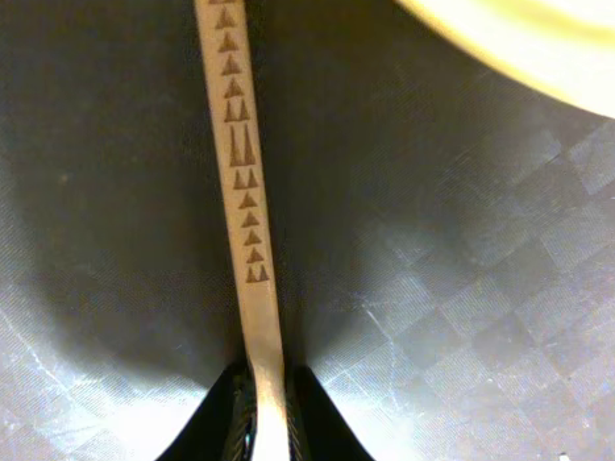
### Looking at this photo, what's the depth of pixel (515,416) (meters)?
0.11

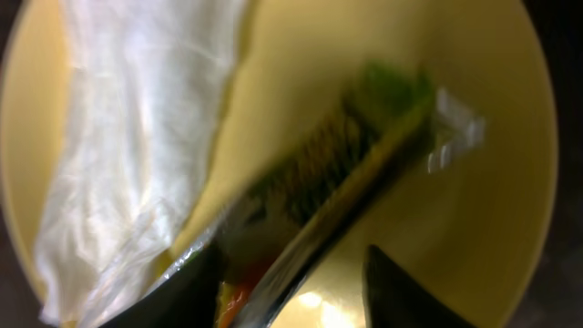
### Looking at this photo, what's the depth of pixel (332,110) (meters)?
0.10

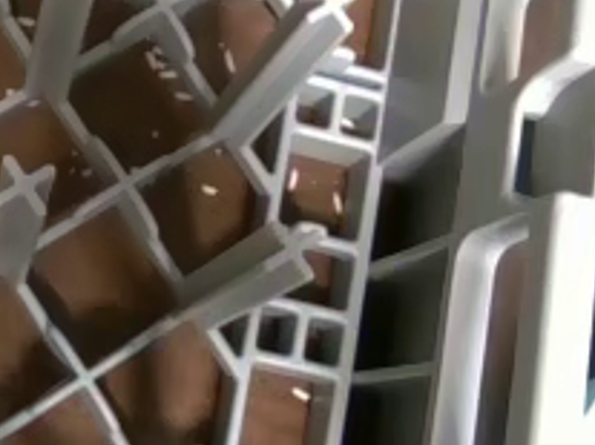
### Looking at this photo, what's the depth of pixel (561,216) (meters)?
0.20

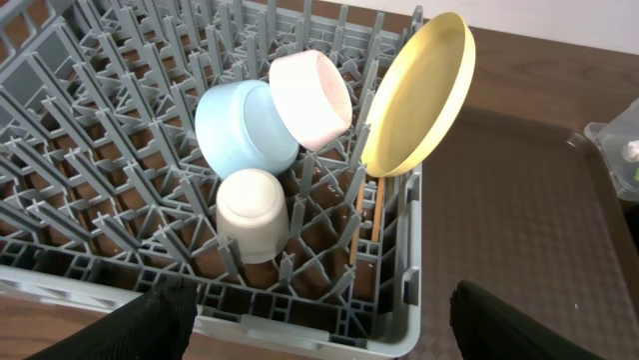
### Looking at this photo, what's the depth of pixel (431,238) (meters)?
0.39

